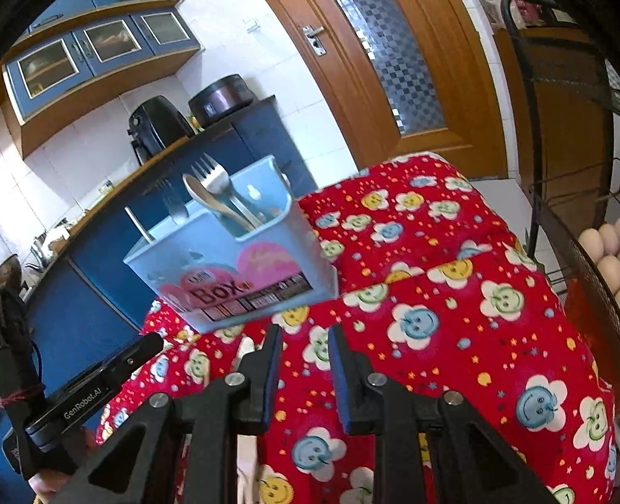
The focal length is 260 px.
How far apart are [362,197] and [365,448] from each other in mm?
317

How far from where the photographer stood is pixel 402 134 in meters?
1.16

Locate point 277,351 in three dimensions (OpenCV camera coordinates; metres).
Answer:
(-0.013, 0.040, 0.096)

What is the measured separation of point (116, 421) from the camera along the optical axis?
0.718ft

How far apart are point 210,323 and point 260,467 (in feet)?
0.56

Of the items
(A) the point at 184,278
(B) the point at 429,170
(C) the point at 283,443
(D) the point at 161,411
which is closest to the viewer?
(D) the point at 161,411

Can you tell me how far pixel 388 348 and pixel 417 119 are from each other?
126.2 cm

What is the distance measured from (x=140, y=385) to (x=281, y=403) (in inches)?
9.12

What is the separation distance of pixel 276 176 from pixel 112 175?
3.954 ft

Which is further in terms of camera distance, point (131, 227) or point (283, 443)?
point (131, 227)

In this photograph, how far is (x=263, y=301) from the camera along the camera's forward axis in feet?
0.79

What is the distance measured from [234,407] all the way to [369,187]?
13.96 inches

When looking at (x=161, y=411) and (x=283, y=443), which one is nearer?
(x=161, y=411)

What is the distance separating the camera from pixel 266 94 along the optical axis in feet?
4.03

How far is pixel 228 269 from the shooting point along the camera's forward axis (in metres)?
0.21

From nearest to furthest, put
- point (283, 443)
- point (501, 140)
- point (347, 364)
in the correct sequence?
point (347, 364) → point (283, 443) → point (501, 140)

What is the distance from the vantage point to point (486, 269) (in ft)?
0.56

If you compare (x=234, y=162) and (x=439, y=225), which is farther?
(x=234, y=162)

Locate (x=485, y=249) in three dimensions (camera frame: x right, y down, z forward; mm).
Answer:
(161, -5, 194)

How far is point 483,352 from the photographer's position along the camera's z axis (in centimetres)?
12.9

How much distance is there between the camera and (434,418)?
0.06 meters

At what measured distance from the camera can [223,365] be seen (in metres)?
0.23

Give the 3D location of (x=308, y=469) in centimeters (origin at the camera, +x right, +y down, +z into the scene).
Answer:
(0.0, 14.3, 12.3)
